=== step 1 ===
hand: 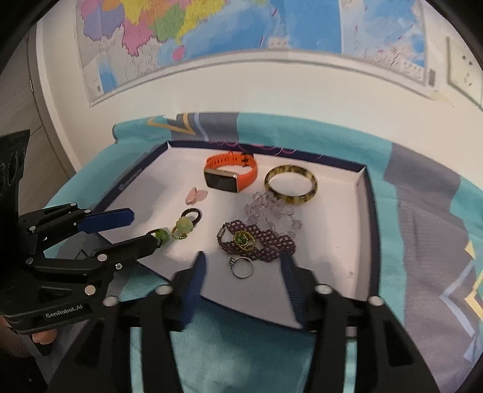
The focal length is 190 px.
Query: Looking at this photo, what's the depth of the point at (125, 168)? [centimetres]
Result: 30.1 cm
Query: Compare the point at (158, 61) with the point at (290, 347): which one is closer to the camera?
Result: The point at (290, 347)
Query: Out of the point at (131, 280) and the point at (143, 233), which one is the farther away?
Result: The point at (143, 233)
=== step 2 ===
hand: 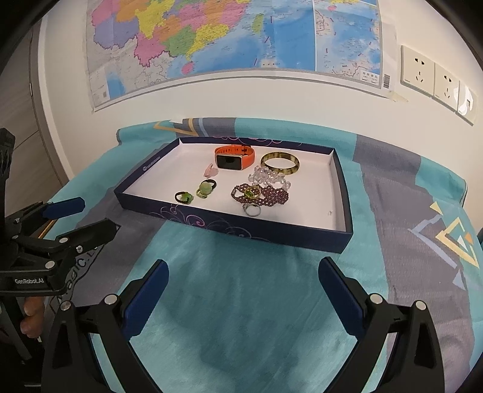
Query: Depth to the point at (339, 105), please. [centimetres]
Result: 28.3 cm
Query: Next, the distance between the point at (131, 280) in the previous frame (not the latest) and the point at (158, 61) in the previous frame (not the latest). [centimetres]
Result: 39.4 cm
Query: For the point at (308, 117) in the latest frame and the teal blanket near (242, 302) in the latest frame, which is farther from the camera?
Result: The point at (308, 117) in the latest frame
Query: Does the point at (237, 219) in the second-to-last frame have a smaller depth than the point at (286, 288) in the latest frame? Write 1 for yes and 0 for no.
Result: 0
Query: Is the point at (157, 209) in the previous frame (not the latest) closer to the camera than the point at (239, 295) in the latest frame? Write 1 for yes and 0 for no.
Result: 0
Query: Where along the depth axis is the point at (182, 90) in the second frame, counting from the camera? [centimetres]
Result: 36.6 cm
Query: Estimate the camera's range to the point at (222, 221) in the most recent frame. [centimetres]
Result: 18.0 cm
